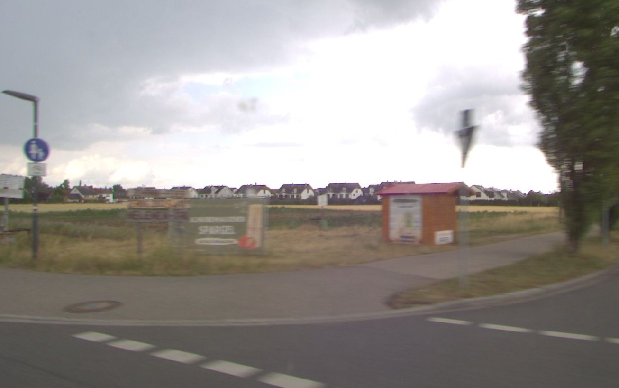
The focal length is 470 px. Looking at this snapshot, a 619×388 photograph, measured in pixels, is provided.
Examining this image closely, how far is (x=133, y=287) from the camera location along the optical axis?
29.3 ft

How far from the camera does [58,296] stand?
820 cm

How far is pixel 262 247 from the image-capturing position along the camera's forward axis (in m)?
15.1

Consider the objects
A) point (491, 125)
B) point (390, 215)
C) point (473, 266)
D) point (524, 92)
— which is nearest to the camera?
point (491, 125)

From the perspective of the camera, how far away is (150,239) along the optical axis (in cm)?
2199

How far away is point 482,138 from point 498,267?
4.13m

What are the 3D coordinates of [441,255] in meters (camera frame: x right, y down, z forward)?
(3.88, 1.74, 13.27)

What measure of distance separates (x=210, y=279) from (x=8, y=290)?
343cm

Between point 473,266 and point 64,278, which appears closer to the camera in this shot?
point 64,278

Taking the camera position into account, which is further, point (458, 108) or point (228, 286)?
point (228, 286)

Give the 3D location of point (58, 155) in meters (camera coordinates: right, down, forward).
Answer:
(-6.33, -0.93, 12.62)

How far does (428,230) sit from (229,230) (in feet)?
24.0

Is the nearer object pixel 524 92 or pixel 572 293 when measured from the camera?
pixel 572 293

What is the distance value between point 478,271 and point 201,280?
6029mm

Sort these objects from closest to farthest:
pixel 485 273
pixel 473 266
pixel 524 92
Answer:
1. pixel 485 273
2. pixel 473 266
3. pixel 524 92

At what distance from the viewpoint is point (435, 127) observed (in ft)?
28.3

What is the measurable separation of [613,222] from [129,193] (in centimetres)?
1719

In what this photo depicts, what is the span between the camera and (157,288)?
877 centimetres

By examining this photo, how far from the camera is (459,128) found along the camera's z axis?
8524 millimetres

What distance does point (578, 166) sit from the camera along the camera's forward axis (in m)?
12.1

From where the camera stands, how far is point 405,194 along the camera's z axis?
18.0m

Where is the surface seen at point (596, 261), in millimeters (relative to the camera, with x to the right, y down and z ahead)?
(7486, 1708, 11410)

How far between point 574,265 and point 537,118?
4052 mm
